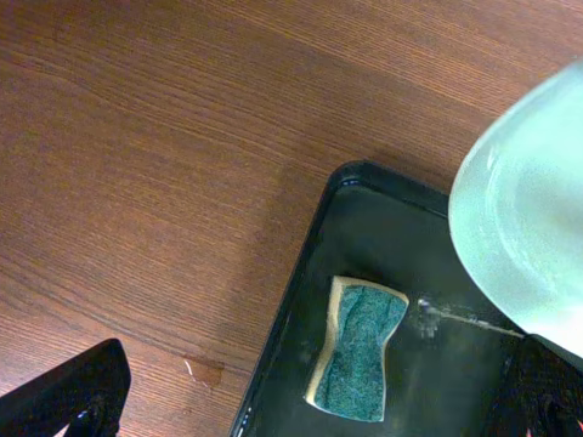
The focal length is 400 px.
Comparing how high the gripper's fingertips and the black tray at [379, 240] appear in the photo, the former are lower.
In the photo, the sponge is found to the right of the gripper.
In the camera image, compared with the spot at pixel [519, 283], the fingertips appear lower.
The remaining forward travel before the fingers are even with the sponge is 0.151 m.
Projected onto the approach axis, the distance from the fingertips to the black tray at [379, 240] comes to 0.203 m.
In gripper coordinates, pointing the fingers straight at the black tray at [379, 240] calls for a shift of 0.043 m to the right and 0.081 m down.
